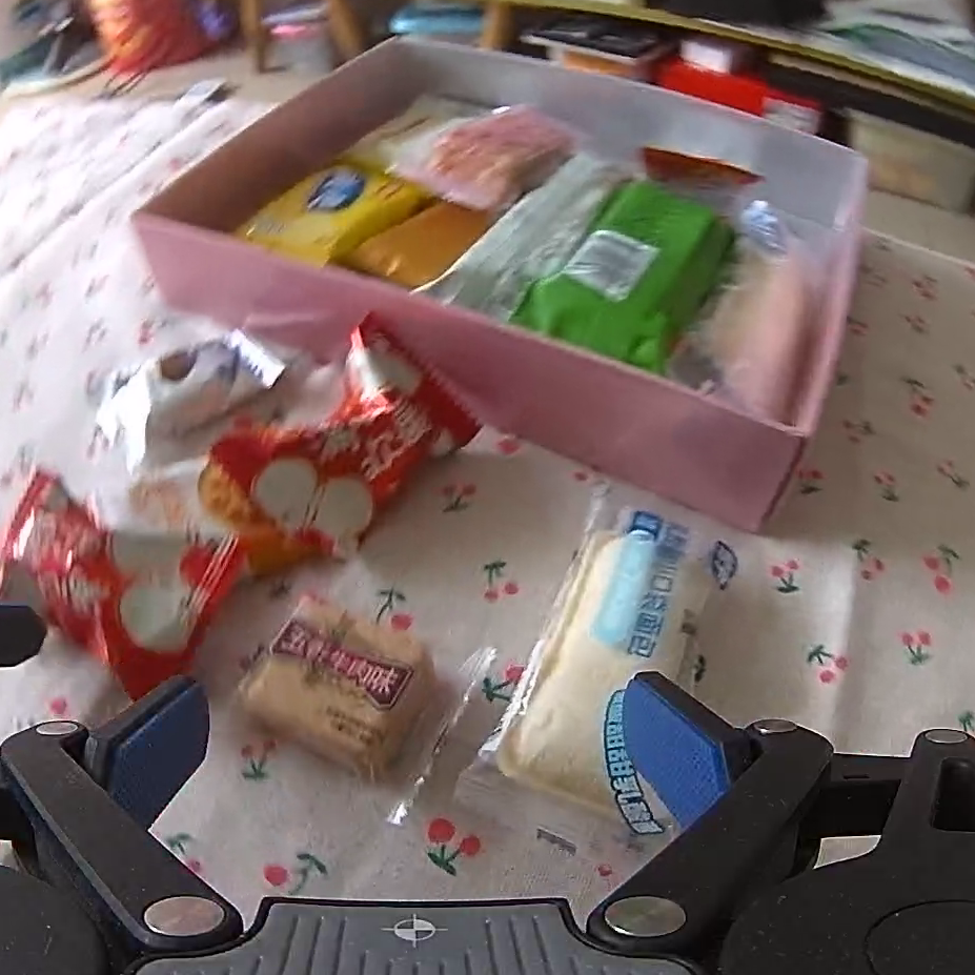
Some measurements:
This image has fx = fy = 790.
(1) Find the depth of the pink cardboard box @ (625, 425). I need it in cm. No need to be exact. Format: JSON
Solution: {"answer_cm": 22}
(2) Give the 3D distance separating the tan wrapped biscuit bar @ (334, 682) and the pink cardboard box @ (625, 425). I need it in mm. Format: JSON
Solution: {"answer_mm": 110}
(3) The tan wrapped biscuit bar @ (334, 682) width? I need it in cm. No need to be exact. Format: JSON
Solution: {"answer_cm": 4}
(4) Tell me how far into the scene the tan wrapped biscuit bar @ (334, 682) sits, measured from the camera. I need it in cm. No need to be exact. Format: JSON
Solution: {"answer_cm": 19}
